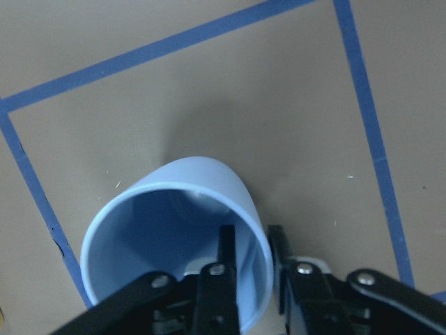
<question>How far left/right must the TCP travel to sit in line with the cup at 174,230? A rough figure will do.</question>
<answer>From here, 5 cm to the left.</answer>
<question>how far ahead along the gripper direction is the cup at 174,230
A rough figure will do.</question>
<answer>Something like 6 cm.</answer>
